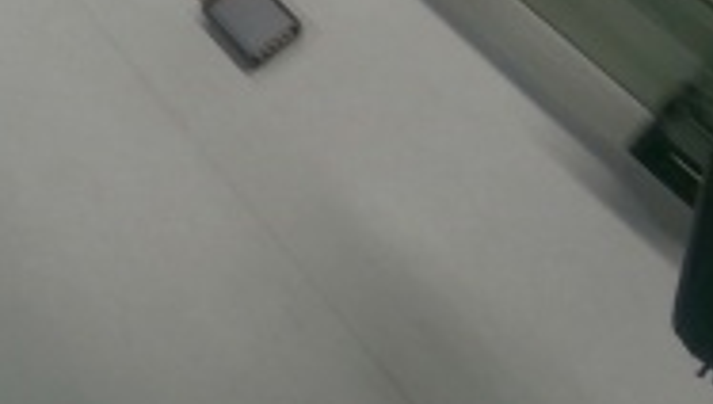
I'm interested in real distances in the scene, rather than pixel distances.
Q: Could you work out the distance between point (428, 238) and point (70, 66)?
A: 0.089 m.
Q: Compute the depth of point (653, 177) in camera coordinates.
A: 0.175 m.
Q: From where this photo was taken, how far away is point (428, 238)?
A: 0.172 m.
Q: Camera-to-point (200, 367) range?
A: 0.166 m.
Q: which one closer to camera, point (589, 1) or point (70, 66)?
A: Point (589, 1).
